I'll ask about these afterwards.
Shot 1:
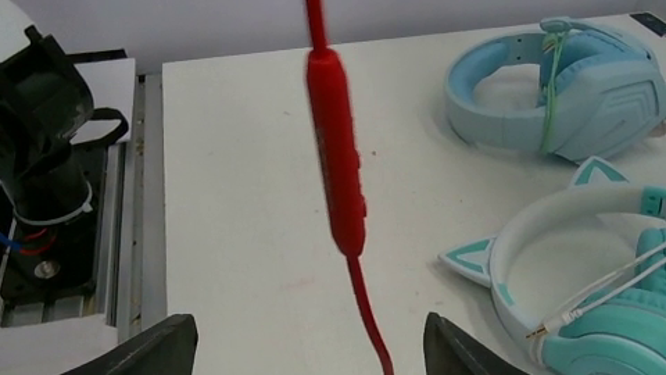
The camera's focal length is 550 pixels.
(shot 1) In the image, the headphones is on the right.
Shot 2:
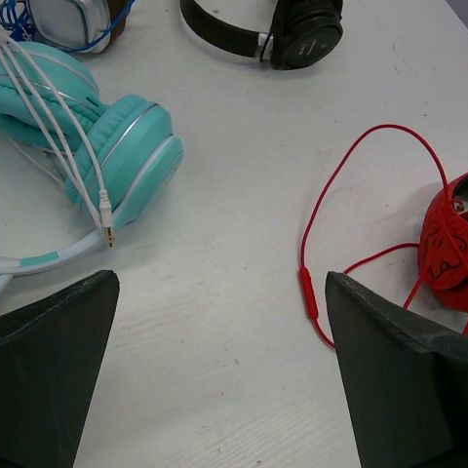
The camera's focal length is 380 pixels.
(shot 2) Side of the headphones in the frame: right.
